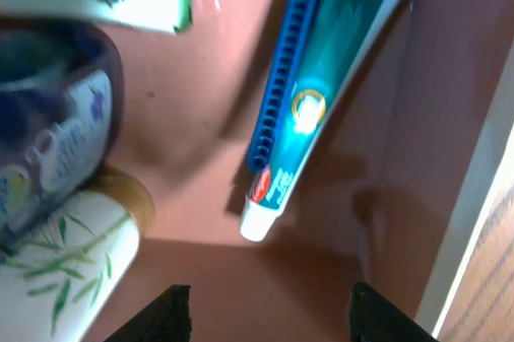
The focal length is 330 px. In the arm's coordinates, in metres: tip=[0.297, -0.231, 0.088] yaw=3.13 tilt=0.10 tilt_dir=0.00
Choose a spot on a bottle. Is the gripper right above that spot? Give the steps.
Bottle: pixel (13, 320)
Going straight down, the gripper lands at: (276, 184)
Error right in the image ≈ -0.080 m
Error up in the image ≈ -0.017 m
Image right, in the arm's axes = (cos(yaw), sin(yaw)) = (cos(3.13), sin(3.13)) = (-1.000, 0.012)
Image up, in the arm's axes = (-sin(yaw), cos(yaw)) = (-0.012, -1.000)
Move = error right × image right + error up × image up = -0.080 × (-1.000, 0.012) + (-0.017) × (-0.012, -1.000) = (0.080, 0.016) m
New position = tip + move = (0.297, -0.231) + (0.080, 0.016) = (0.377, -0.215) m
Distance to move = √(0.080² + 0.016²) = 0.082 m
Lined up (within 0.02 m)? 0.082 ≥ 0.02, so no
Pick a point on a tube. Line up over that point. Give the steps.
Tube: pixel (350, 20)
Going straight down, the gripper lands at: (276, 184)
Error right in the image ≈ 0.027 m
Error up in the image ≈ 0.073 m
Image right, in the arm's axes = (cos(yaw), sin(yaw)) = (cos(3.13), sin(3.13)) = (-1.000, 0.012)
Image up, in the arm's axes = (-sin(yaw), cos(yaw)) = (-0.012, -1.000)
Move = error right × image right + error up × image up = 0.027 × (-1.000, 0.012) + 0.073 × (-0.012, -1.000) = (-0.028, -0.073) m
New position = tip + move = (0.297, -0.231) + (-0.028, -0.073) = (0.269, -0.304) m
Distance to move = √((-0.028)² + (-0.073)²) = 0.078 m
Already lined up (within 0.02 m)? 0.078 ≥ 0.02, so no
